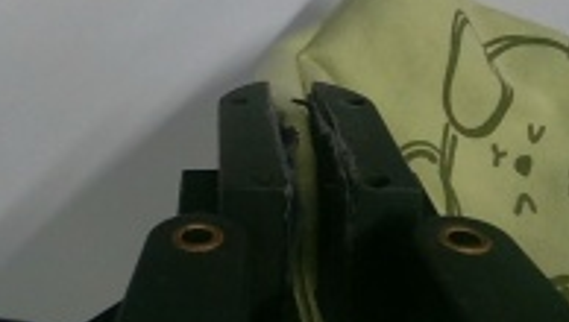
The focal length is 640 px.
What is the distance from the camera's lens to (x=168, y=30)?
0.640 feet

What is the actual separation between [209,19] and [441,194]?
0.089 m

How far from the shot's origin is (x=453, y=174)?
0.589ft

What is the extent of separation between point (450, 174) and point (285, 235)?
10.7 centimetres

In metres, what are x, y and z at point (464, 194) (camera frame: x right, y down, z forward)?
(0.049, 0.009, 0.181)

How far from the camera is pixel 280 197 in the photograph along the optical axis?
8.2 cm

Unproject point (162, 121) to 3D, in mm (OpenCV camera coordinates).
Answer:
(-35, -12, 182)

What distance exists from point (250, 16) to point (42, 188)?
0.282 ft

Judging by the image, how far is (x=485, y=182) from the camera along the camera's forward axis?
182mm

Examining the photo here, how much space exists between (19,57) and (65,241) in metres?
0.058

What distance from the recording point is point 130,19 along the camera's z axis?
0.194m

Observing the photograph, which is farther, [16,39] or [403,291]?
[16,39]

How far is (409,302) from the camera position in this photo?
0.080 m

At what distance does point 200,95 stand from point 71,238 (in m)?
0.056

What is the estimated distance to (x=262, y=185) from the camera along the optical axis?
83 millimetres

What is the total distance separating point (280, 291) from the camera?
0.268ft

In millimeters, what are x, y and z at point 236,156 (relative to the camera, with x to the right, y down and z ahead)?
(-7, -1, 88)

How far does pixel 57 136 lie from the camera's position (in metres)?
0.173

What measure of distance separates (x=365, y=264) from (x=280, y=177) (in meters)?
0.015
